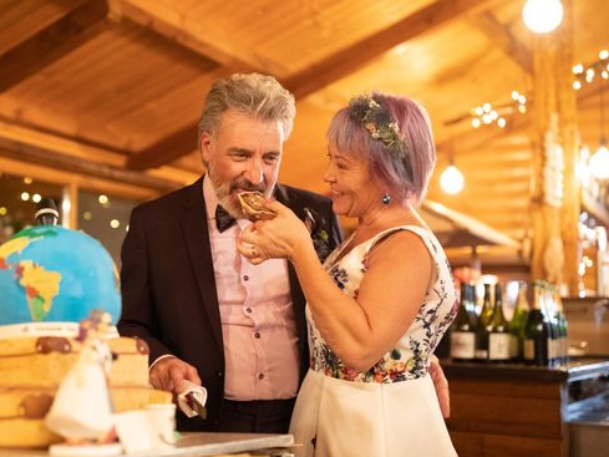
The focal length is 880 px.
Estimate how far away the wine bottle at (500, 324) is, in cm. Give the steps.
Edge pixels: (497, 284), (501, 361)
Actual size: about 38.5 cm
Size in the image = sqrt((501 - 497)^2 + (361 - 284)^2) = 77 px
Depth = focal length * actual size / size in the image = 880 * 38.5 / 77 = 440.0 cm
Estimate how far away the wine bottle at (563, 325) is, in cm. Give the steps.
Edge pixels: (561, 298), (562, 361)
Actual size: about 34.7 cm
Size in the image = sqrt((562 - 561)^2 + (361 - 298)^2) = 63 px
Depth = focal length * actual size / size in the image = 880 * 34.7 / 63 = 484.7 cm
